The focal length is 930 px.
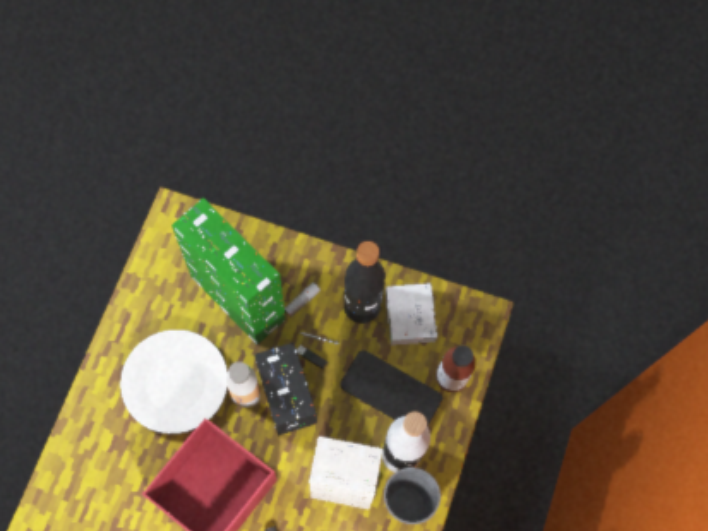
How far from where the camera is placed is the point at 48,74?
2.40m

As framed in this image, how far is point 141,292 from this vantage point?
151.3 cm

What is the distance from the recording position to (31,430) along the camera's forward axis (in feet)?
6.76

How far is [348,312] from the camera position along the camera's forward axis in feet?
4.86

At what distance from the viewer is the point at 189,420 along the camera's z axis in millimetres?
1423

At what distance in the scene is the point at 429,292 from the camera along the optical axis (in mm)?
1497

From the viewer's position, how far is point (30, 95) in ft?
7.80

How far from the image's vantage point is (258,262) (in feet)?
4.31
